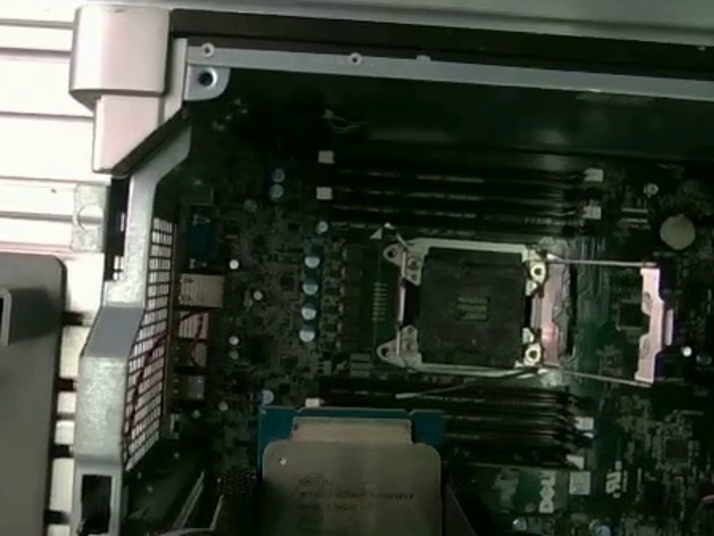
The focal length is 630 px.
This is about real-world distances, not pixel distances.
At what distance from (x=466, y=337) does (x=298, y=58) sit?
0.670 feet

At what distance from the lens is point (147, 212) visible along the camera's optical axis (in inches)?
8.67

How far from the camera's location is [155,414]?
296mm

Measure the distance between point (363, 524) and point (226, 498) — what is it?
0.034 metres

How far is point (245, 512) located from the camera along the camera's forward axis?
0.454ft

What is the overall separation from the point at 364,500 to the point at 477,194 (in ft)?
0.792

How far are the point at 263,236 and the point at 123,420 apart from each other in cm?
16.8

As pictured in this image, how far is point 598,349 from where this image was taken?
0.369m

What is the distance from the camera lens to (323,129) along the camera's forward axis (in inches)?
13.31

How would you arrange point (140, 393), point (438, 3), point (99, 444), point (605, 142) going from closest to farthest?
point (99, 444), point (140, 393), point (605, 142), point (438, 3)

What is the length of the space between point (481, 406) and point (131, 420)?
20.8cm

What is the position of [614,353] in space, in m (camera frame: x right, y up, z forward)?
(0.145, -0.049, 0.370)

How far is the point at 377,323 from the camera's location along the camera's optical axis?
35.9 cm

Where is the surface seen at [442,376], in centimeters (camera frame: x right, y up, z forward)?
(4.8, -6.1, 36.2)

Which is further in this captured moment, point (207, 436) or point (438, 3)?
point (438, 3)

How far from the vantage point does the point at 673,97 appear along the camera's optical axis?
21.8cm

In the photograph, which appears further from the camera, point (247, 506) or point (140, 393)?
point (140, 393)

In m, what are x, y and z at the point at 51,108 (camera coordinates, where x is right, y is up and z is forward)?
(-0.187, 0.097, 0.369)

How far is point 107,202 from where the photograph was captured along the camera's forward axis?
0.220m

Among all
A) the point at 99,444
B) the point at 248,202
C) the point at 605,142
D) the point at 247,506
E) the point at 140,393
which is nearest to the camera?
the point at 247,506

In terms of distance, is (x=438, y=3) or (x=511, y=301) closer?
(x=511, y=301)

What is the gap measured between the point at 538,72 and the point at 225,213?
0.198m

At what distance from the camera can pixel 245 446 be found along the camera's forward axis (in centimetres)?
35.5
